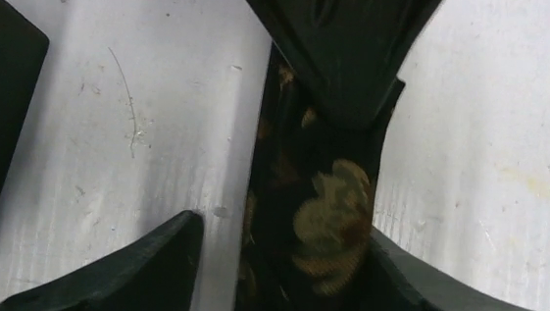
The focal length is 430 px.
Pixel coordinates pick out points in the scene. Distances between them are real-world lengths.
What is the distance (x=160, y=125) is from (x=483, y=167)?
12.4 centimetres

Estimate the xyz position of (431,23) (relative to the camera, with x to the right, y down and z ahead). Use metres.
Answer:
(0.062, -0.052, 0.168)

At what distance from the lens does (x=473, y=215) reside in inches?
6.25

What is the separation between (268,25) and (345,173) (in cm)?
4.4

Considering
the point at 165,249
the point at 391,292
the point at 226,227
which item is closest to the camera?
the point at 391,292

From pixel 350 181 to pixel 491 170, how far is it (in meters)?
0.079

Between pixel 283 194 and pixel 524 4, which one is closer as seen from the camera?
pixel 283 194

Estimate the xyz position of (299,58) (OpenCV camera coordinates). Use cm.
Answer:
(0.6, -2.2, 9.7)

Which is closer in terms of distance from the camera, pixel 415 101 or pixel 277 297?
pixel 277 297

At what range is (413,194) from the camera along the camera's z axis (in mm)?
159

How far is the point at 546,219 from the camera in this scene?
6.30 inches

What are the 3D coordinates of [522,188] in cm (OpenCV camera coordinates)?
(9.6, 1.3, 16.1)

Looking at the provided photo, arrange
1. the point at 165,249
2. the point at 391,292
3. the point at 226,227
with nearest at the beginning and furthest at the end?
the point at 391,292 < the point at 165,249 < the point at 226,227

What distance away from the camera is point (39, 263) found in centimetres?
14.9

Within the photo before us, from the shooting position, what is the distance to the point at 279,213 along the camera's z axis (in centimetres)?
11.7

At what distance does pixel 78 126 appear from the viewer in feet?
0.512

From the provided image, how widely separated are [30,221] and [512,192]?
0.588ft

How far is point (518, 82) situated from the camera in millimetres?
166

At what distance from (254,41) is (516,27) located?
10.5 centimetres

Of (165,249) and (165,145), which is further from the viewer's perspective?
(165,145)

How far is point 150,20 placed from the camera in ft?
0.532

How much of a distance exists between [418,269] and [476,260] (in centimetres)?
8.0

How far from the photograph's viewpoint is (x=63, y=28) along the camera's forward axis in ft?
0.526
